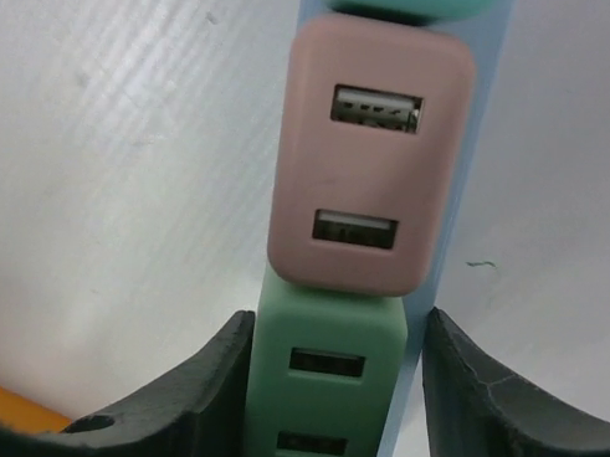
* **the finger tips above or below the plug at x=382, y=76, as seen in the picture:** below
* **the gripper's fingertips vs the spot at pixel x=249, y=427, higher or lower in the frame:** higher
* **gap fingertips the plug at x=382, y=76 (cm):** 9
